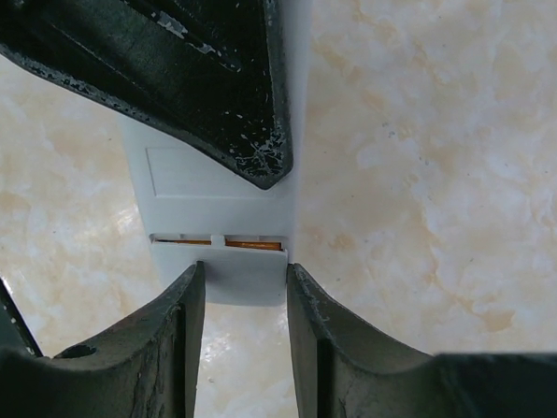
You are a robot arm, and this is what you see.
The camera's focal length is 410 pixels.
Camera-to-orange-red batteries seen at (252,243) range?
14.2 centimetres.
Camera-to-surface at (363,44) range?
24.8 centimetres.
Camera-to-surface at (9,149) range?
24.4 centimetres.
Camera-to-surface at (336,321) range?
9.3 centimetres.
Camera-to-surface at (107,252) range?
25.1 centimetres.
Camera-to-surface at (365,28) range?
24.7 centimetres.
